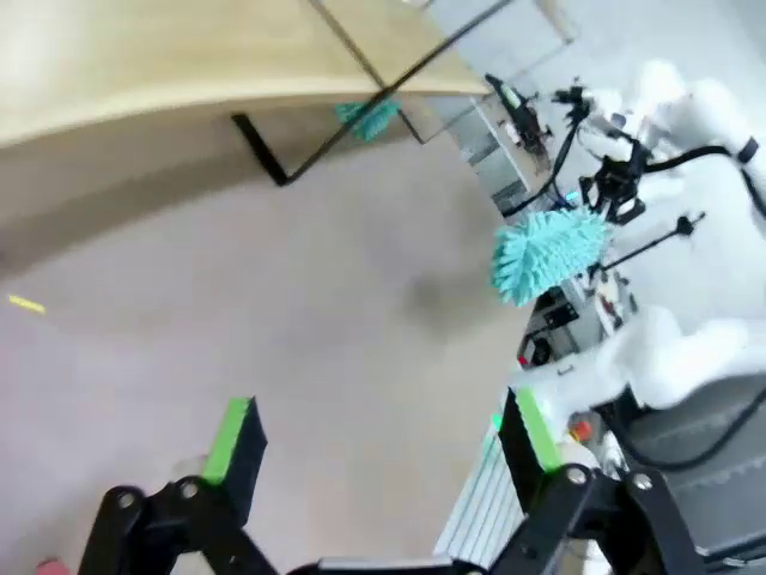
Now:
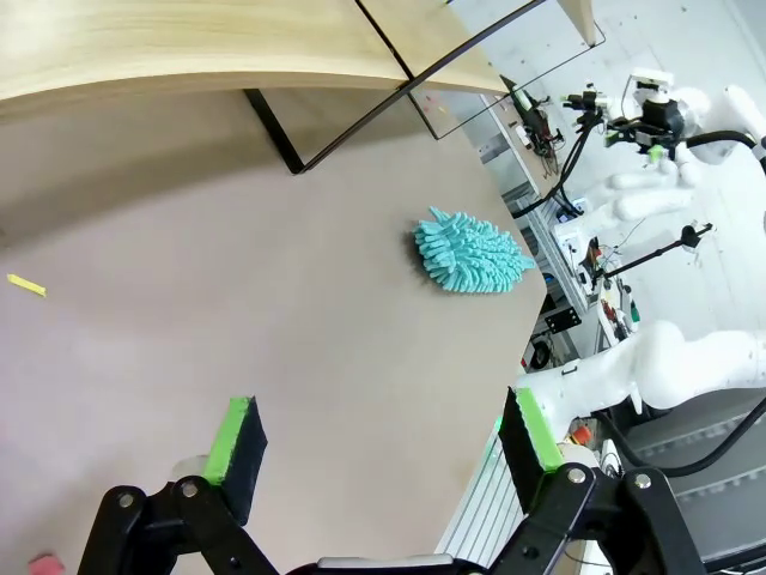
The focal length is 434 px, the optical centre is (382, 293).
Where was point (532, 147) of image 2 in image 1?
[522, 145]
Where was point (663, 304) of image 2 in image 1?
[661, 295]
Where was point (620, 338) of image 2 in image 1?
[618, 332]
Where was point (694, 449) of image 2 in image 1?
[698, 441]
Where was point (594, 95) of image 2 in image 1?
[580, 90]
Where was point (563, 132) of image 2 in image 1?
[552, 128]
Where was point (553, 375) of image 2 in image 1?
[549, 371]
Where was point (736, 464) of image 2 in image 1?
[741, 453]
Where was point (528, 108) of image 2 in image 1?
[517, 105]
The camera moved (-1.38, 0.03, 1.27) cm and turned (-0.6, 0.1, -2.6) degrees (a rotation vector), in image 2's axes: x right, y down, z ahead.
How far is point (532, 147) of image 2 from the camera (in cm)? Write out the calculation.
Same point in image 1: (522, 145)
Lens distortion: too large to triangulate
Depth by eye ~ 180.7 cm
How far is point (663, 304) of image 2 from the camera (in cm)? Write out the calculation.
Same point in image 1: (661, 295)
Lens distortion: too large to triangulate
Depth by eye ~ 282.2 cm
